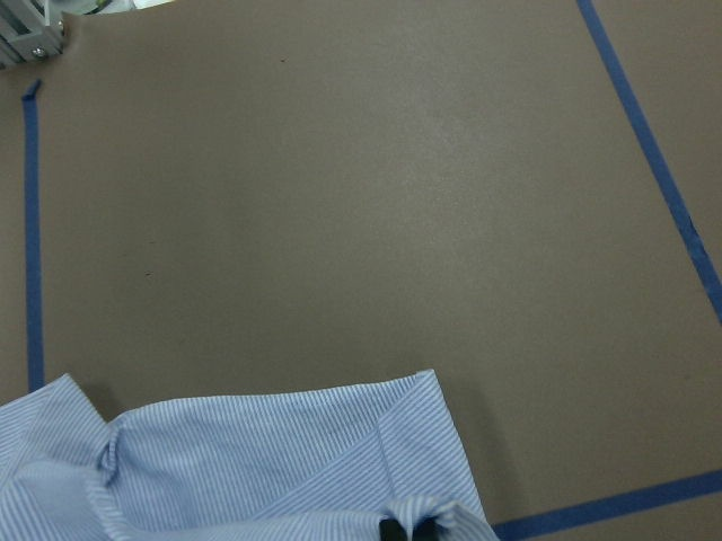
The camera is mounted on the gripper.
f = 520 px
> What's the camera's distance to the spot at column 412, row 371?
~29.4 centimetres.
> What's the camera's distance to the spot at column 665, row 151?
~32.2 centimetres.
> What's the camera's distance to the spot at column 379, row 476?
~27.8 centimetres.
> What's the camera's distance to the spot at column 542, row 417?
~28.1 centimetres.
